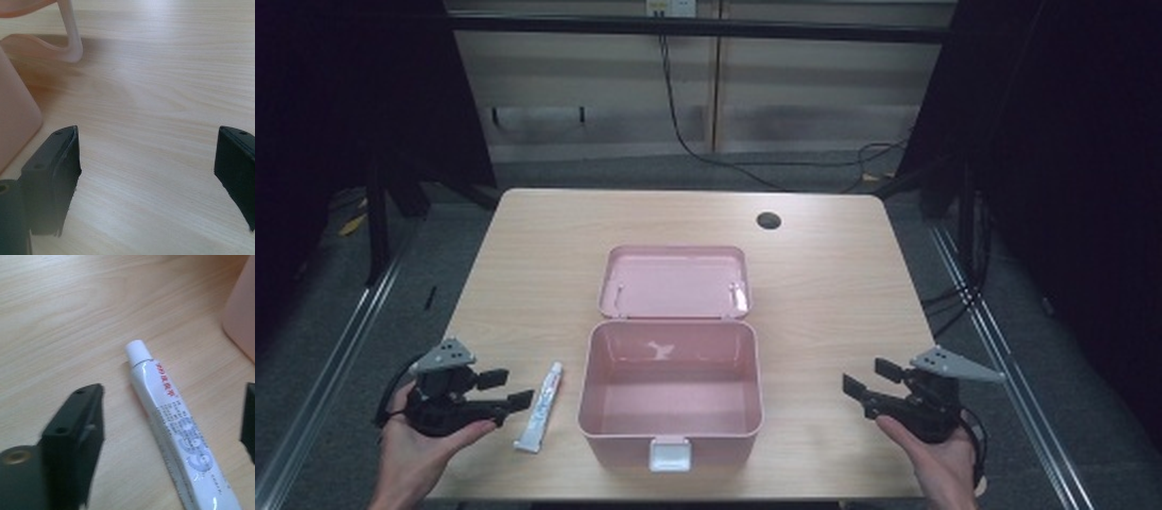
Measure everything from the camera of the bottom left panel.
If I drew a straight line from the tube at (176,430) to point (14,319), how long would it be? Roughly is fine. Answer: About 0.14m
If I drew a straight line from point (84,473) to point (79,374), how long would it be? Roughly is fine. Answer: About 0.11m
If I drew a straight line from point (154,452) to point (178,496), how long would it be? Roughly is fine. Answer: About 0.03m
